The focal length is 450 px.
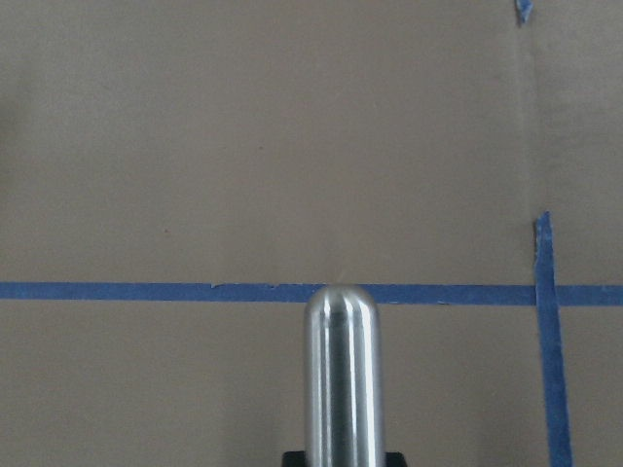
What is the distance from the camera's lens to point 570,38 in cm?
23.9

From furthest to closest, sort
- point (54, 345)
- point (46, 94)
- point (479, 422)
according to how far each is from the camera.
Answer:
point (46, 94) > point (54, 345) > point (479, 422)

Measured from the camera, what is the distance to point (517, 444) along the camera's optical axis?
0.206 meters

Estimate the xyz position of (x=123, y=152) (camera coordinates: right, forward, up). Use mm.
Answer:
(-112, 268, 50)

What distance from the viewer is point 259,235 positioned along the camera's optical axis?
9.64 inches

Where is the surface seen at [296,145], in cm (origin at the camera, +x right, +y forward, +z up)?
(-0.9, 25.2, 5.0)

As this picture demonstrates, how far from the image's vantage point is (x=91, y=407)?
0.791ft

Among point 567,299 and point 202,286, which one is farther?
point 202,286

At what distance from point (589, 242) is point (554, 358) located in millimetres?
58

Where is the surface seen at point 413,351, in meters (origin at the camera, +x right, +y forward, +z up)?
(0.049, 0.221, -0.056)

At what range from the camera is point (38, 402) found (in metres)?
0.246

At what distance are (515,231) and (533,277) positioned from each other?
0.95 inches

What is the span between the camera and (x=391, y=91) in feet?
0.817

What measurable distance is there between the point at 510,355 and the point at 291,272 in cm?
11.4

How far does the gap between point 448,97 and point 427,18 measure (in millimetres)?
50

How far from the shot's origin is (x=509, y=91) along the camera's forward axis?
0.784ft

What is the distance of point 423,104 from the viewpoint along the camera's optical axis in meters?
0.245

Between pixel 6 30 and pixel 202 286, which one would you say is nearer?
pixel 202 286

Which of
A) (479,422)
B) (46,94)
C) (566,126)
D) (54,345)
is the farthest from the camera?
(46,94)

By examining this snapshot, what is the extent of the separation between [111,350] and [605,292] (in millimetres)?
252

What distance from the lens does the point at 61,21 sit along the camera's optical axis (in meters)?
0.294

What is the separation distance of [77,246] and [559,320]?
25.9 cm

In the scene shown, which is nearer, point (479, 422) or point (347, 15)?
point (479, 422)
